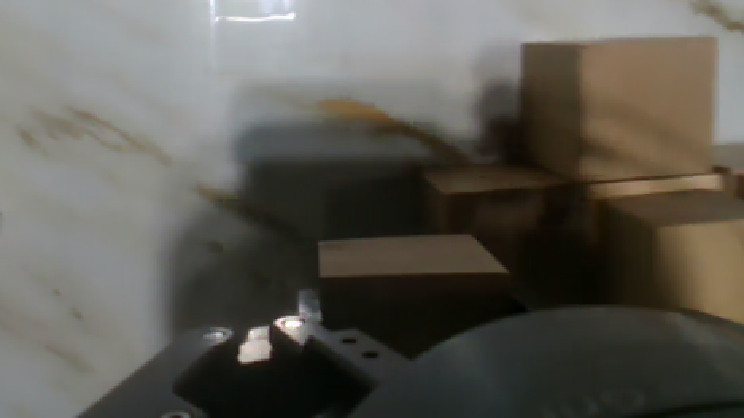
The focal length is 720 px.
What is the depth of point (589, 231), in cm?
30.5
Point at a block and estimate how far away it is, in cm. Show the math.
Position in the image: (617, 92)
Opposite edges: (618, 40), (621, 178)
Size in the image = √((621 - 618)² + (178 - 40)²) = 138 px
Physical size ≈ 5.7 cm
Depth = focal length × physical size / size in the image = 720 × 5.7 / 138 = 29.7 cm
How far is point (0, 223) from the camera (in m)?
0.357
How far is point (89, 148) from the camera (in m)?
0.353
